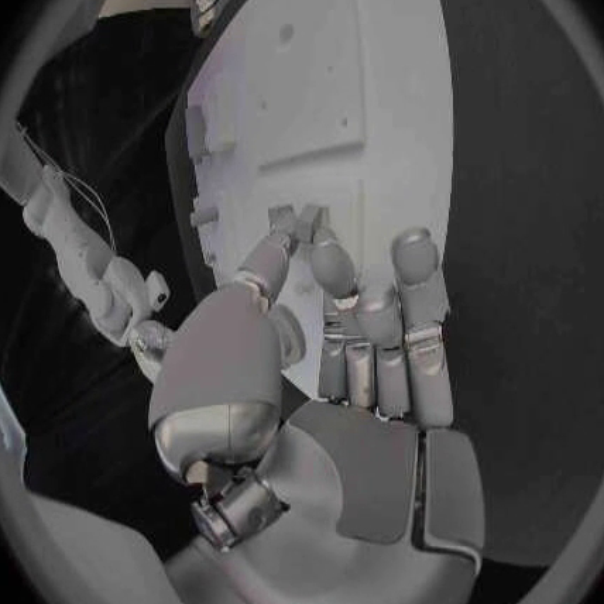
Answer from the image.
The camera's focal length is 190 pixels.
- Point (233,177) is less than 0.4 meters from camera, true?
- yes
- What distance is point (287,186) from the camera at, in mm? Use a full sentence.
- Relative to the camera, point (287,186) sits at a depth of 142 millimeters.
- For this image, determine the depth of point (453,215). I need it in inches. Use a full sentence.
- Measured from the camera, point (453,215) is 3.1 inches away.
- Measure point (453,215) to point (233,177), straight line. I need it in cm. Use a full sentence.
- The distance of point (453,215) from point (233,177) is about 22.3 centimeters.
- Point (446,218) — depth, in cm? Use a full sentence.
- The z-distance from the camera to point (446,218) is 8.0 centimeters.
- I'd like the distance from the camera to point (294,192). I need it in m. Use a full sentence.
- The camera is separated from point (294,192) by 0.138 meters.
